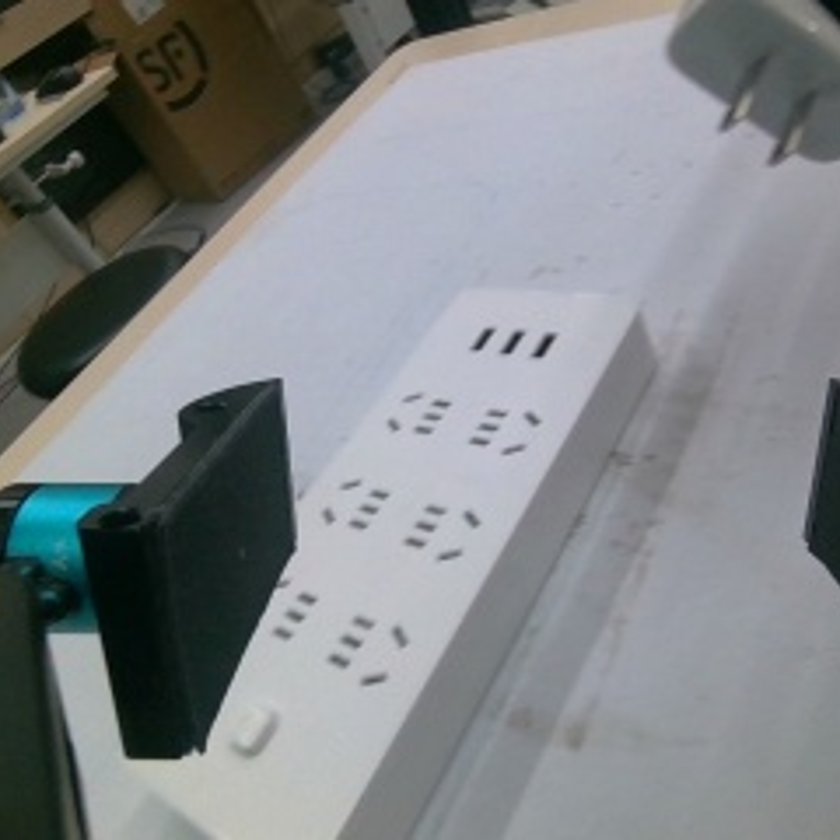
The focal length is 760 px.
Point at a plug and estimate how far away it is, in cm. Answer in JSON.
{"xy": [806, 61], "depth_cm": 17.6}
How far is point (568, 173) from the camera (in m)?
0.422
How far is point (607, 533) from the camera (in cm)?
25.1
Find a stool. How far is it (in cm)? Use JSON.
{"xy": [89, 316], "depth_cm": 114.1}
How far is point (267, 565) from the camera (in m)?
0.099
